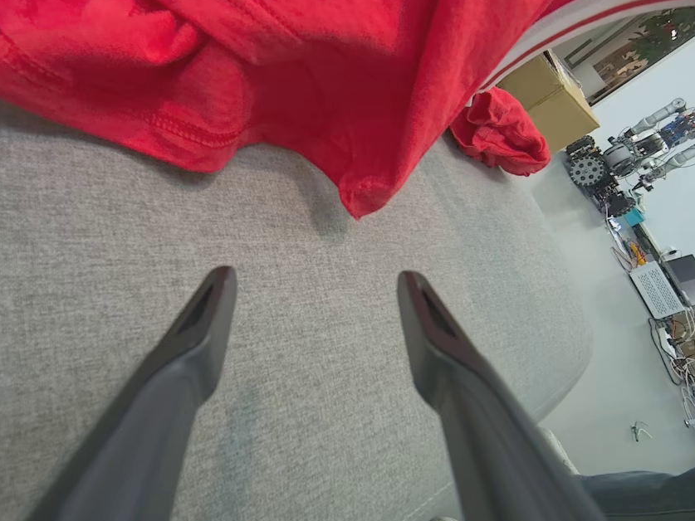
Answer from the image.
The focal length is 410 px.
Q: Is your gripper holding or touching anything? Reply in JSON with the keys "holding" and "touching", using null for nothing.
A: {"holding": null, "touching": null}
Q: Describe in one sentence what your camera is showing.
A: Two open dark gripper fingers point towards a red garment with white trim on a grey fabric surface, with a cardboard box, robotic equipment and cables in the background on the right.
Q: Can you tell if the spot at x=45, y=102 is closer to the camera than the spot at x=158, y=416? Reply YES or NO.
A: NO
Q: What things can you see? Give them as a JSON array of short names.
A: ["red garment", "crumpled red fabric", "grey fabric surface", "two gripper fingers", "cardboard box", "robotic equipment", "white keyboard", "cables", "light-coloured floor"]
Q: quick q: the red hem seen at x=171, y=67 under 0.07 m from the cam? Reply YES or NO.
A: NO
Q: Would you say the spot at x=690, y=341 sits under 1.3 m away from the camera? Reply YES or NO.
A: NO
